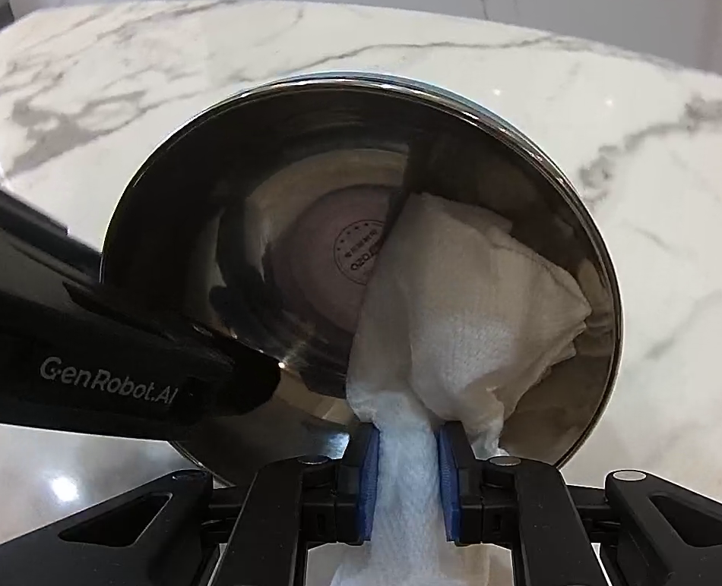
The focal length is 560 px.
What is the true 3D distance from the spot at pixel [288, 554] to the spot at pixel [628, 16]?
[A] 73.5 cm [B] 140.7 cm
[B] 140.7 cm

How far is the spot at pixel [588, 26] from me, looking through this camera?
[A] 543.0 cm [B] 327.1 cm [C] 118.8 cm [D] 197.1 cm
[C] 118.8 cm

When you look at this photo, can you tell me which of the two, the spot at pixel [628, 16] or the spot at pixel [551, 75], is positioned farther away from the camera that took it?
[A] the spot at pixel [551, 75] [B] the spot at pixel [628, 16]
[B] the spot at pixel [628, 16]

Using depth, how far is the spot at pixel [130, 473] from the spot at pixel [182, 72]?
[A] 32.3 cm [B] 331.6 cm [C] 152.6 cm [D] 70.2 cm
[A] 32.3 cm

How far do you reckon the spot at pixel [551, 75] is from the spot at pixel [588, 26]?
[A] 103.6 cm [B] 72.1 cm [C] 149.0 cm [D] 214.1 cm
[A] 103.6 cm

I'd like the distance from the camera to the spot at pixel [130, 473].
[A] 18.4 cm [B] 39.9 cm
[A] 18.4 cm

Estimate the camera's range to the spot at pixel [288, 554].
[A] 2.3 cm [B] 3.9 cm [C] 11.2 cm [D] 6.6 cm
[D] 6.6 cm

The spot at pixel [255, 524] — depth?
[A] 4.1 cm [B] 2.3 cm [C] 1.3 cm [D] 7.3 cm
[D] 7.3 cm

